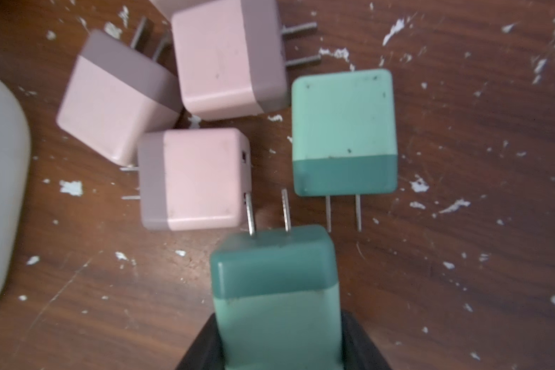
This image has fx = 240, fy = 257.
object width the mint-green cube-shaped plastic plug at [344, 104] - 4.2 centimeters
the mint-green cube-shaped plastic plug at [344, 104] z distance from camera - 10.0 centimeters
